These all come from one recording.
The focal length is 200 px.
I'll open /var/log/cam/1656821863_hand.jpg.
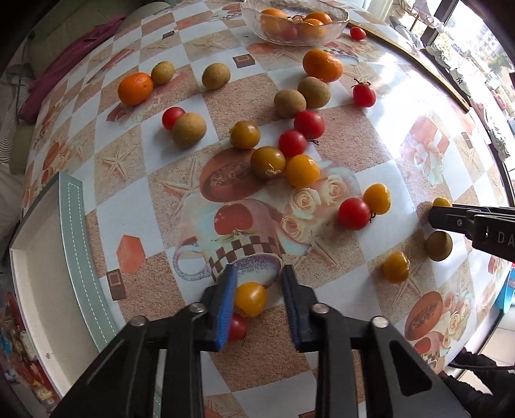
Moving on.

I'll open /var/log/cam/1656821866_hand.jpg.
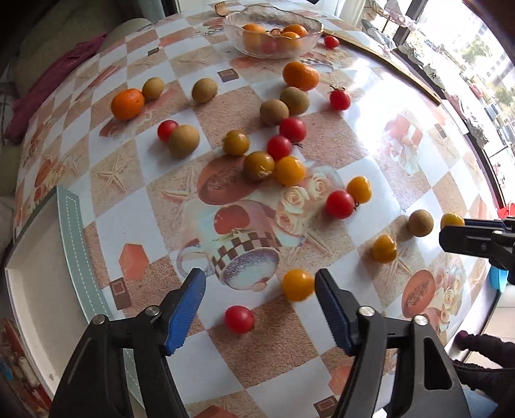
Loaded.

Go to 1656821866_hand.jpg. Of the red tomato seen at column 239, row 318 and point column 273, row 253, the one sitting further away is point column 273, row 253.
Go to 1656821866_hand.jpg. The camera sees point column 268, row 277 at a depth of 14 centimetres.
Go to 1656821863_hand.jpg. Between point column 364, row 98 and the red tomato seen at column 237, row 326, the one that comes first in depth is the red tomato seen at column 237, row 326.
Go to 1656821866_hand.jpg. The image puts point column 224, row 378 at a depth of 12 centimetres.
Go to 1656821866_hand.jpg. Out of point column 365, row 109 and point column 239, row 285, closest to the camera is point column 239, row 285.
